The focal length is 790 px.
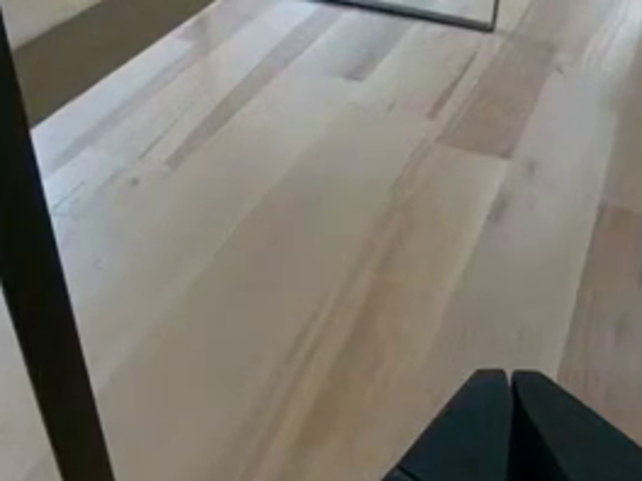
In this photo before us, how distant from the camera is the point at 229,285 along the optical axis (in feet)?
0.96

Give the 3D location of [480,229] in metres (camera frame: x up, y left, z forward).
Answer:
(0.004, -0.066, 0.319)

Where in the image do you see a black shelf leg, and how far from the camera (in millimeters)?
(3,190), 103 millimeters

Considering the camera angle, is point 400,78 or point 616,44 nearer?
point 400,78

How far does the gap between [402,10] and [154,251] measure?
0.27 meters

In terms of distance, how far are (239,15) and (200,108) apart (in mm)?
117

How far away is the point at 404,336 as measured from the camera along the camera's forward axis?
0.886ft

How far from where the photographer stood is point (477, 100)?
40.8 cm

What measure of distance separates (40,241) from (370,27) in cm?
39.7

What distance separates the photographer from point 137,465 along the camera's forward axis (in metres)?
0.23

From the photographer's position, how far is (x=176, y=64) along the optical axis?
0.43m

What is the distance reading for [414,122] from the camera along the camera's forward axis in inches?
15.27

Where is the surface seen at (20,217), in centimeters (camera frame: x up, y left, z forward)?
(0.3, 3.7, 10.7)

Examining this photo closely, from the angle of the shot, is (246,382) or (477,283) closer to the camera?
(246,382)

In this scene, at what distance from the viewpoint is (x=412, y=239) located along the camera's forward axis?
0.31m

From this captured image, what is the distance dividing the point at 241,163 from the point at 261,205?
34 mm

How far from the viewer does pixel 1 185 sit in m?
0.10

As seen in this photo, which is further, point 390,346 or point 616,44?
point 616,44
